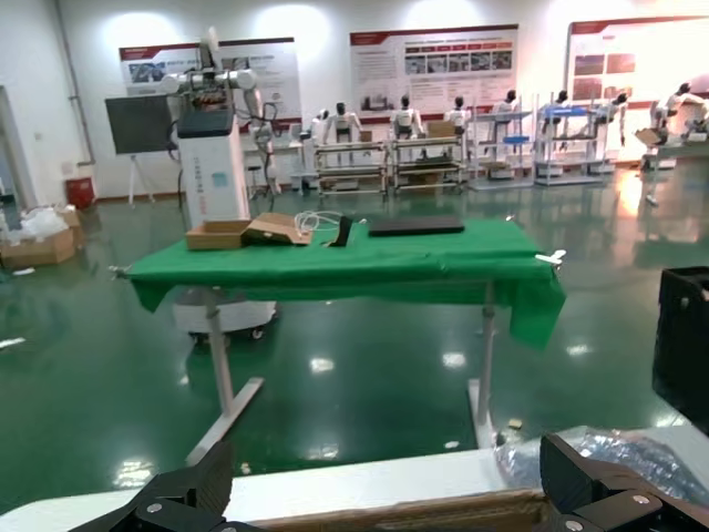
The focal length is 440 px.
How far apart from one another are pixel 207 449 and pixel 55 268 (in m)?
3.672

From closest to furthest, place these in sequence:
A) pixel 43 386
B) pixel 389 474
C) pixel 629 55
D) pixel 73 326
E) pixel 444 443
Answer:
pixel 389 474 < pixel 444 443 < pixel 43 386 < pixel 73 326 < pixel 629 55

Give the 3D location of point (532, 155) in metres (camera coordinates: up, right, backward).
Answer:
(1.675, 2.780, -6.691)

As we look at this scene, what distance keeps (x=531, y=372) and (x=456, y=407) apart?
1.463 feet

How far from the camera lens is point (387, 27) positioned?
6.738m

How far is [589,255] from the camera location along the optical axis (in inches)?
134.77

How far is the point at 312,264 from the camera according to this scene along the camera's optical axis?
3.984 ft

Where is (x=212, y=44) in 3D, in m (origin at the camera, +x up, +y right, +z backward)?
(1.249, -0.801, -2.458)

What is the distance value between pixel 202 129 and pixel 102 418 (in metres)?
1.460

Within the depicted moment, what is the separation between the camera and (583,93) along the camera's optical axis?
672.3cm

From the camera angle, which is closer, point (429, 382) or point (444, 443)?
point (444, 443)

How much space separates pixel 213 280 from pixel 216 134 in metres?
1.313

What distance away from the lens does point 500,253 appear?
117.2 centimetres

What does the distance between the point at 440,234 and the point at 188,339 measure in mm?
1729

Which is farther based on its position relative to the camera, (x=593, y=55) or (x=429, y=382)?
(x=593, y=55)

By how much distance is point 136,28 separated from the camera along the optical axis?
688.3cm

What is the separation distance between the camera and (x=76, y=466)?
61.87 inches

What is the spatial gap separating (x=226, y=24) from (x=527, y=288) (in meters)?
7.290

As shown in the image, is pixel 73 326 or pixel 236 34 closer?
pixel 73 326

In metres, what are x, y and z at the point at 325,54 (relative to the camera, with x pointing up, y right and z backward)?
(3.335, -0.438, -6.899)

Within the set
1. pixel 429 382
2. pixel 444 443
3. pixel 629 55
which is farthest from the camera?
pixel 629 55

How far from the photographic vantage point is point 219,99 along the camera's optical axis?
2476mm

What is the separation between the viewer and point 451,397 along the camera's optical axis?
1.804m
